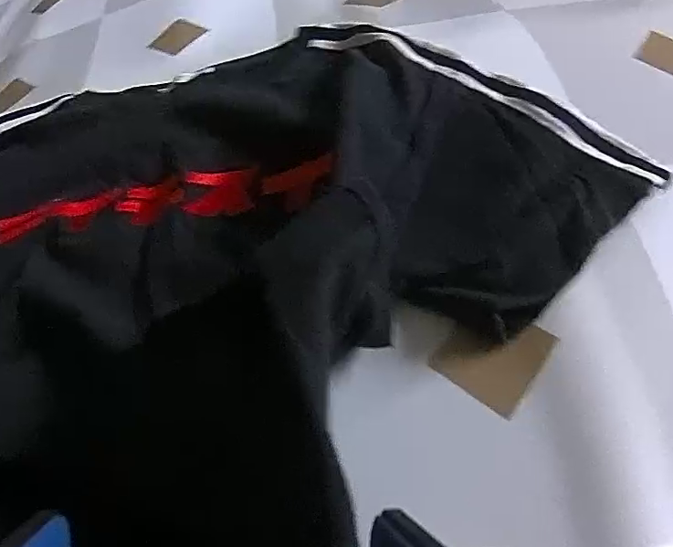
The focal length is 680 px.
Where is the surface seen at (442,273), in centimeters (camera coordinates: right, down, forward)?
(4.7, -0.1, 30.0)

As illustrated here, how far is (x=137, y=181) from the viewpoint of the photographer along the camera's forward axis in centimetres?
38.6

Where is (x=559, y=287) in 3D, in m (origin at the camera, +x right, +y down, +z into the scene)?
(0.098, 0.004, 0.288)

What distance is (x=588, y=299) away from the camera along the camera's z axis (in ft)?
0.954

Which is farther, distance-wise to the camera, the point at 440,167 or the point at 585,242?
the point at 440,167

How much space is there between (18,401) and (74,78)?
0.360 m

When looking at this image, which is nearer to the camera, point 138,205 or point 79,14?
point 138,205

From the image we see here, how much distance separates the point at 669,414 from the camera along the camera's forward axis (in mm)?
251

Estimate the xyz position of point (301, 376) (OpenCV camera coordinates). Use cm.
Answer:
(-0.9, 2.7, 18.1)

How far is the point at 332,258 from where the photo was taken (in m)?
0.203

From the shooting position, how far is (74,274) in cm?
35.1

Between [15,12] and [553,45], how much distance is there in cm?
63.2

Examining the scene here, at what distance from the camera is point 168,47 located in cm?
55.0

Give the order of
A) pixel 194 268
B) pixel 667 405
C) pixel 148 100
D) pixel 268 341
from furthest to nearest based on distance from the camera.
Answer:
pixel 148 100 > pixel 194 268 > pixel 667 405 > pixel 268 341

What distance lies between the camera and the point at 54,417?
28.7cm

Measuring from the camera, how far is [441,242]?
1.027 ft

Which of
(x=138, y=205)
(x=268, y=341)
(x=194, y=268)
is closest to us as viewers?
(x=268, y=341)

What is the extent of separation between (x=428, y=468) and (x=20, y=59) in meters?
0.587

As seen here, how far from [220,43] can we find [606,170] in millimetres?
338

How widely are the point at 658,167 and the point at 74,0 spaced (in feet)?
2.021

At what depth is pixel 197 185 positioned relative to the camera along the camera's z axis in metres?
0.369

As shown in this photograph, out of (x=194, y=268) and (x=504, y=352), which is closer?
(x=504, y=352)

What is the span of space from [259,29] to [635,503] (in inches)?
18.00
